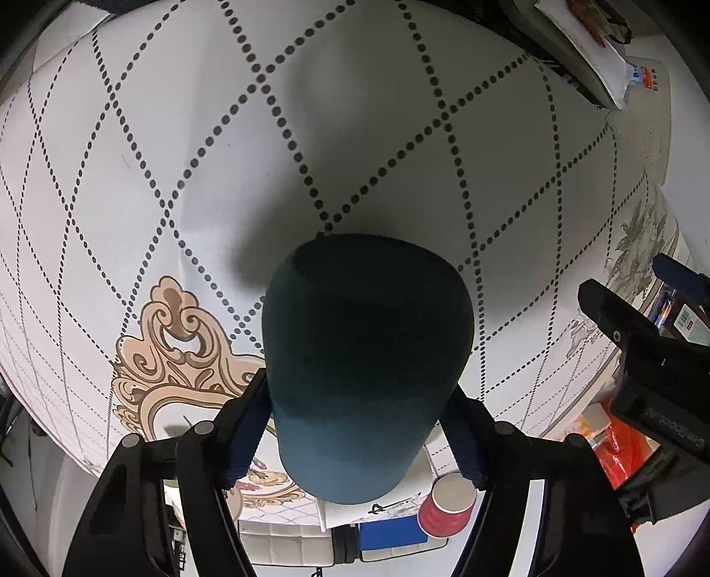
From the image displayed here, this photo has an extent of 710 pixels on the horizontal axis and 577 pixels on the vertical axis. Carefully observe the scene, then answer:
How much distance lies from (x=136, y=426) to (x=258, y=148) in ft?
0.843

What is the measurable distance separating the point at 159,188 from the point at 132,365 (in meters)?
0.122

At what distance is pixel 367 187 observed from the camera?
0.328 ft

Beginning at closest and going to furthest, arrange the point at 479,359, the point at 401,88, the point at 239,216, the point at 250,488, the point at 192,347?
the point at 401,88
the point at 239,216
the point at 192,347
the point at 479,359
the point at 250,488

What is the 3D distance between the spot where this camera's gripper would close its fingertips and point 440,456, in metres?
0.209

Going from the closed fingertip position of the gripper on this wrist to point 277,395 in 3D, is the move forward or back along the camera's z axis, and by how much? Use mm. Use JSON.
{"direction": "back", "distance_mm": 35}

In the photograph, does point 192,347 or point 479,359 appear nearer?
point 192,347

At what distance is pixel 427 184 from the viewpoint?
0.102 metres

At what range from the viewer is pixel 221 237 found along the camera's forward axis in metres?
0.103

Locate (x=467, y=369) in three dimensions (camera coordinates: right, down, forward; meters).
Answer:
(0.078, 0.046, 0.171)

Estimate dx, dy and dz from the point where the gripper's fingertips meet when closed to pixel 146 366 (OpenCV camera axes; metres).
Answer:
(-0.134, 0.006, 0.007)

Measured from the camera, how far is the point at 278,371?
0.291 feet

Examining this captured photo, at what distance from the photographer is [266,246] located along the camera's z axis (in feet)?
0.355

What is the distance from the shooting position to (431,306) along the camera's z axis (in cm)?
7.8

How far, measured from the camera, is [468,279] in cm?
13.0

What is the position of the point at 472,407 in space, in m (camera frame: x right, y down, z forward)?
(0.044, 0.039, 0.088)

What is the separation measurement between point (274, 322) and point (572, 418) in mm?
441

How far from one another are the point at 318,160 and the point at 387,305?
0.061 meters

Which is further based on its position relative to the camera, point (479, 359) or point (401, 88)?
point (479, 359)

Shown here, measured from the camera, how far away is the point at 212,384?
5.90 inches

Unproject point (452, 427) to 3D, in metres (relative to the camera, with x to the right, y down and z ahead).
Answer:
(0.038, 0.048, 0.092)

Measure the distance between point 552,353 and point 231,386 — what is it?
0.804ft

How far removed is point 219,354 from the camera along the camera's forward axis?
0.137 metres

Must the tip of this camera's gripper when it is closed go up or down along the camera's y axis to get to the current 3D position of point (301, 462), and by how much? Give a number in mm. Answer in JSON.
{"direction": "down", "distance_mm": 32}

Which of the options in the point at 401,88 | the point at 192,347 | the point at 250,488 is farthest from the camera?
the point at 250,488

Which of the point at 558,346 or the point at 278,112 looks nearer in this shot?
the point at 278,112

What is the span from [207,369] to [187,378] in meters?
0.021
